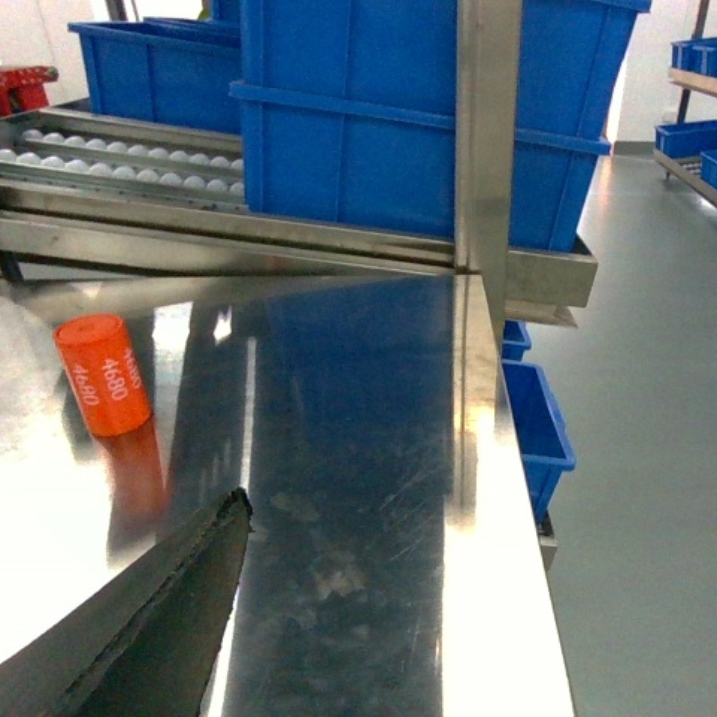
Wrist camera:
fingers to the orange disc at pixel (96,350) forward along the approach axis ... 11.7 inches
the orange disc at pixel (96,350) lateral side relative to the gripper ... left
